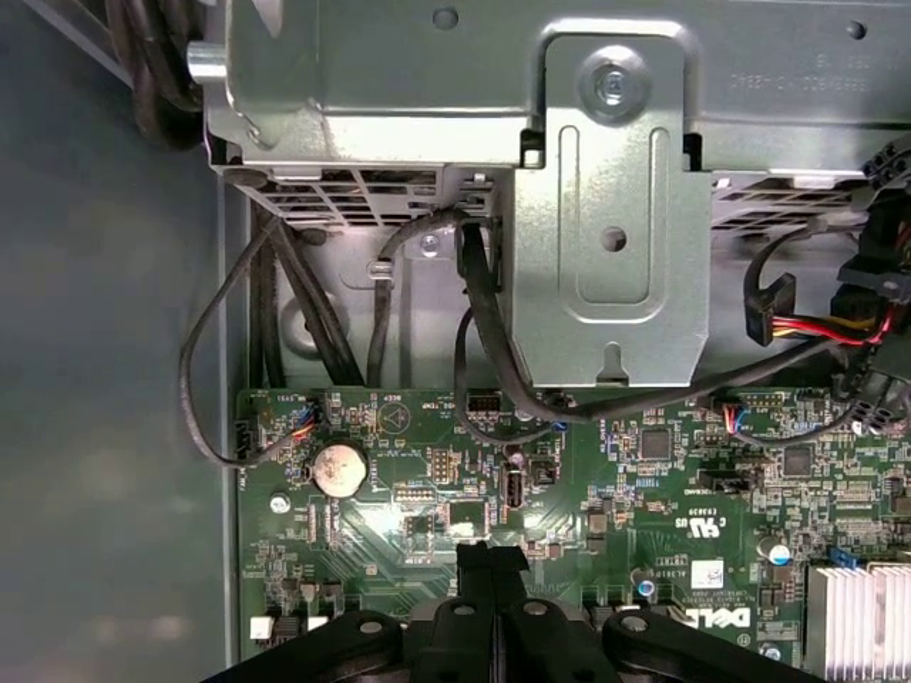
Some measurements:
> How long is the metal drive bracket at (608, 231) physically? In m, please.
Estimated 0.082 m.
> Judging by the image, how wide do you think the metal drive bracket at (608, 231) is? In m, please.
My estimate is 0.048 m.
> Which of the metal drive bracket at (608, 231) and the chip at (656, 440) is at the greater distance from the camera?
The chip is further.
